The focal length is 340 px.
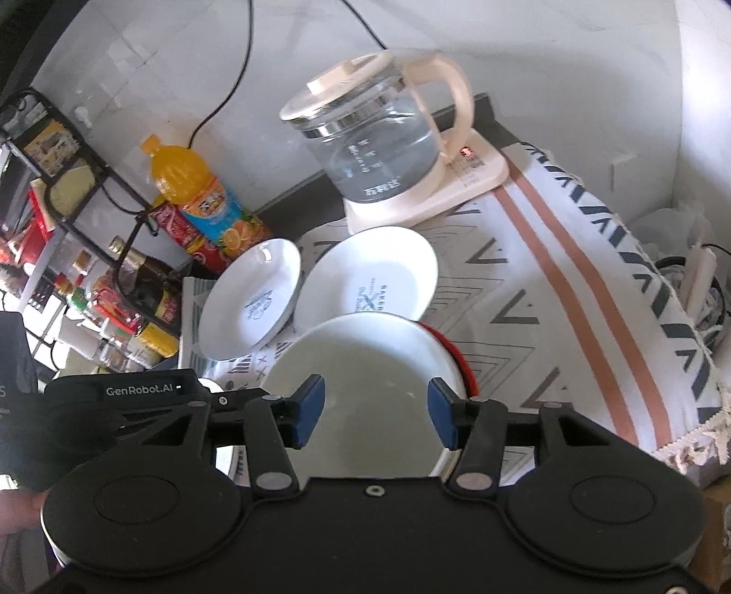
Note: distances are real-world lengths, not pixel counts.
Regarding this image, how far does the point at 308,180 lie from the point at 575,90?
0.53 meters

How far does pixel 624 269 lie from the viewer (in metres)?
0.26

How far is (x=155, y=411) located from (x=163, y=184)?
409mm

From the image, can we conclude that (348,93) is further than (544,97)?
No

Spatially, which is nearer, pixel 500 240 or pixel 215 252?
pixel 500 240

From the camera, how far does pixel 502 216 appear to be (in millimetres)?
370

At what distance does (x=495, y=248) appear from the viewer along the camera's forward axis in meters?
0.35

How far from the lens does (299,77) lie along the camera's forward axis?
1.351 ft

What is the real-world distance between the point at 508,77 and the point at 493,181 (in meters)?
0.25

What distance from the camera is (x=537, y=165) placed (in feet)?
1.25

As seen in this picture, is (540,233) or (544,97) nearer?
(540,233)

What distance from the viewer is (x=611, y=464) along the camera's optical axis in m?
0.05

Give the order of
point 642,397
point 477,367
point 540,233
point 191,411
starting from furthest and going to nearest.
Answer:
point 540,233 > point 477,367 > point 642,397 > point 191,411

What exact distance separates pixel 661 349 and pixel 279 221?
57.0 centimetres

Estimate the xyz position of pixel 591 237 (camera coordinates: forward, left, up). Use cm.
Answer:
(29.5, -22.3, 6.5)

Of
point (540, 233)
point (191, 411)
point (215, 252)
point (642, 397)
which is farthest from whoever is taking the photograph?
point (215, 252)

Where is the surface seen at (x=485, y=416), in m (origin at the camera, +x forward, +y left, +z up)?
(0.083, -0.029, -0.031)

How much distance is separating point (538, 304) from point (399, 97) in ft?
0.84

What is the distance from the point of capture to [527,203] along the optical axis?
0.36 meters

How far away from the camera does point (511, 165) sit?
403 mm

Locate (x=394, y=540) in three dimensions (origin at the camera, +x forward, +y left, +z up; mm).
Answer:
(43, -3, -37)

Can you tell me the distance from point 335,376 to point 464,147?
36.1 centimetres

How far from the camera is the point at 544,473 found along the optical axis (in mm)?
54
